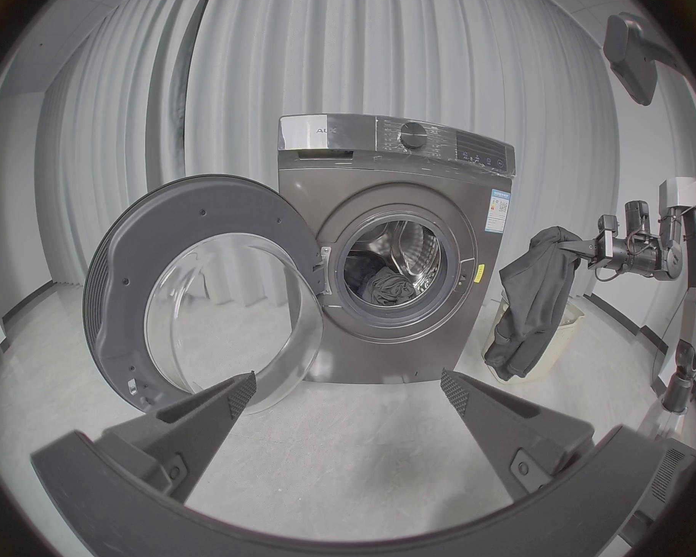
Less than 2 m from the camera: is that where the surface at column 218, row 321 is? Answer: Yes.
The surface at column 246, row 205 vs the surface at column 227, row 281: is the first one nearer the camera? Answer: Yes.
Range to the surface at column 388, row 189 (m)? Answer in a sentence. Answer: The range from the camera to the surface at column 388, row 189 is 0.425 m.
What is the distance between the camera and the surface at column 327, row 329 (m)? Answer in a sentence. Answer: The camera sees the surface at column 327, row 329 at a depth of 0.580 m.
